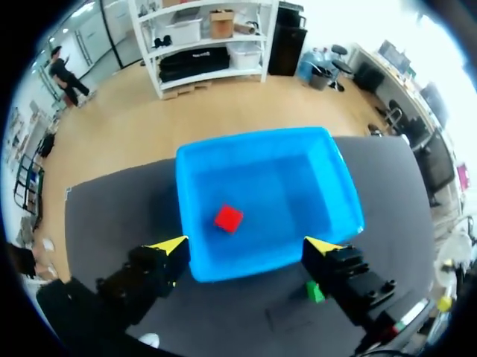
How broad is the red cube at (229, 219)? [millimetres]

Looks like 30 millimetres.

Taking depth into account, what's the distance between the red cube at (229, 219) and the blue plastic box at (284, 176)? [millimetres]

The distance is about 120 millimetres.

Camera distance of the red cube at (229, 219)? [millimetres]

About 200 millimetres from the camera.

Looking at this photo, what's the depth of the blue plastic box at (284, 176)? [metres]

The blue plastic box at (284, 176) sits about 0.260 metres away.

